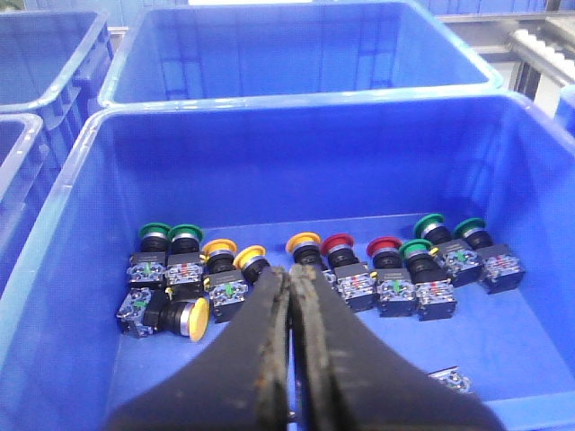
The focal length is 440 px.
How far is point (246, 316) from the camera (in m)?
0.09
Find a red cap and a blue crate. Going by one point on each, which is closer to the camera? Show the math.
Red cap: at (340, 238), depth ≈ 47.4 cm
Blue crate: at (262, 49), depth ≈ 71.5 cm
Comparison: 47.4 < 71.5
Closer: red cap
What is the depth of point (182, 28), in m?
0.68
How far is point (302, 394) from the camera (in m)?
0.09
